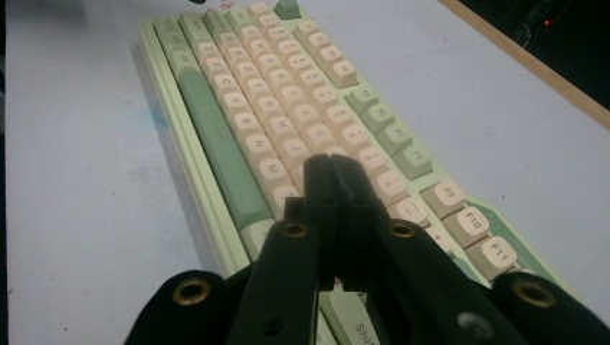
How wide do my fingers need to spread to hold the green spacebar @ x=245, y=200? ~17 millimetres
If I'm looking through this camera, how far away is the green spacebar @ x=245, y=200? ~156 millimetres
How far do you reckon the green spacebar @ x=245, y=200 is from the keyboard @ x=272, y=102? ~74 millimetres
